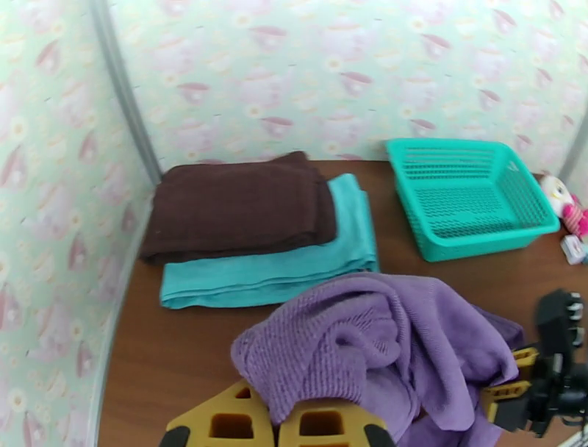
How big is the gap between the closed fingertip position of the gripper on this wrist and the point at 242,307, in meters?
0.402

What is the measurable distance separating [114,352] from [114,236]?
0.239 meters

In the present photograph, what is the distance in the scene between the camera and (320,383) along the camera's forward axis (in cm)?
7.0

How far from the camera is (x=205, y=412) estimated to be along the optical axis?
69 mm

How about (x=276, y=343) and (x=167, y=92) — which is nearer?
(x=276, y=343)

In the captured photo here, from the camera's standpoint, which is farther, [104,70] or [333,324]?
[104,70]

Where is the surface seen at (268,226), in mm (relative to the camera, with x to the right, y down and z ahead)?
(-21, -9, 511)

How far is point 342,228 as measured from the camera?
1.710 feet

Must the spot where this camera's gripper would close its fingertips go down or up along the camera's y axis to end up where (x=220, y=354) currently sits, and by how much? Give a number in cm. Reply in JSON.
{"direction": "down", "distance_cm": 13.5}

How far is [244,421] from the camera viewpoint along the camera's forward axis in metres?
0.067

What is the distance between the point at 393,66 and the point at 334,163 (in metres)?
0.264

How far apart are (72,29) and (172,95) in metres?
0.270

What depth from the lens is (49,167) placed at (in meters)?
0.368

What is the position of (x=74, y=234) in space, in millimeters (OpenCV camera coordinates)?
(-353, 3, 439)

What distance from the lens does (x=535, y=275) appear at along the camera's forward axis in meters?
0.457

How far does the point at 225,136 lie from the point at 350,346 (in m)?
0.625

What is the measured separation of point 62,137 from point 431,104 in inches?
27.67

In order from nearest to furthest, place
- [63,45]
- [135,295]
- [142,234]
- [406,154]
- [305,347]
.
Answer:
[305,347] < [63,45] < [135,295] < [406,154] < [142,234]

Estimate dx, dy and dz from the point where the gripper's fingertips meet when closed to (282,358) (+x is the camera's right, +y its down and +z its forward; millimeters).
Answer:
(-2, -17, -16)

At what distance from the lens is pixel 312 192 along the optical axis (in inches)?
21.02

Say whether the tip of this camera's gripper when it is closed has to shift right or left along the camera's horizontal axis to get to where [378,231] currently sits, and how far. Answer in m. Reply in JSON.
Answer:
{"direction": "right", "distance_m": 0.177}

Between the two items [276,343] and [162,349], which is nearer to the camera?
[276,343]

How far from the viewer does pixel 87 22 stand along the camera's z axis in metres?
0.368

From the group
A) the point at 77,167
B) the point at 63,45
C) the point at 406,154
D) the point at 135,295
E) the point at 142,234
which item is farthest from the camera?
the point at 142,234

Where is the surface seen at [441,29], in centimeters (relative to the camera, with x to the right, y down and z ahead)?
(29.9, -37.8, 41.4)

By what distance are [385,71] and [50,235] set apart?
652 millimetres

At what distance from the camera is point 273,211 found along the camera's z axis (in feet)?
1.721
